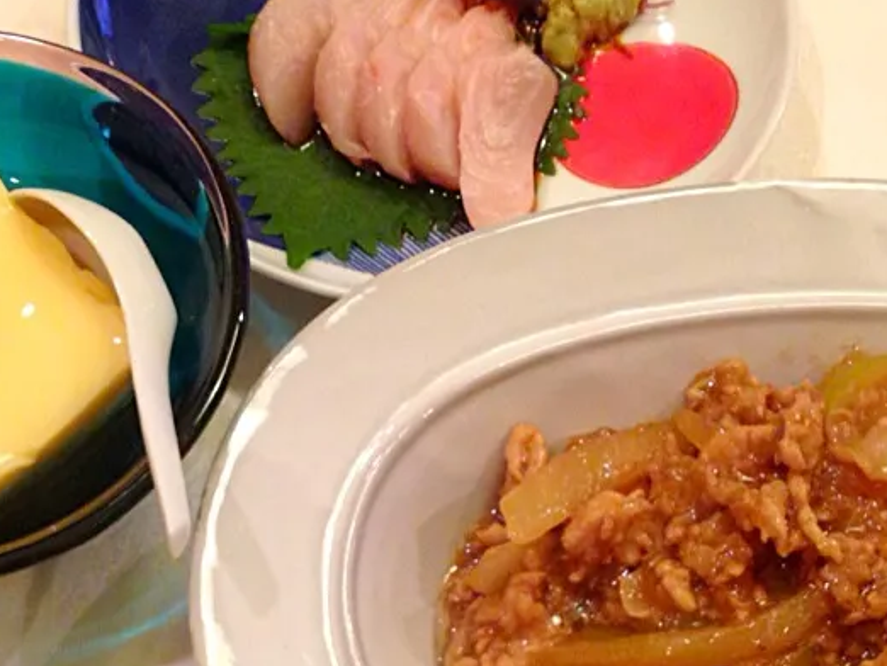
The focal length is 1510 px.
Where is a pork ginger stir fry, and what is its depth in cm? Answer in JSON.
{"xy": [746, 639], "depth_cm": 29.5}
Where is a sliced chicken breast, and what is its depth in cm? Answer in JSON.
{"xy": [355, 53], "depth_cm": 40.5}
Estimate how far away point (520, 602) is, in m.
0.305
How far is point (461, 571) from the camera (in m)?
0.323
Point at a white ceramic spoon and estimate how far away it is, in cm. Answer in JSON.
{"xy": [141, 325], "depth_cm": 30.4}
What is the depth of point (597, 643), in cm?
30.3
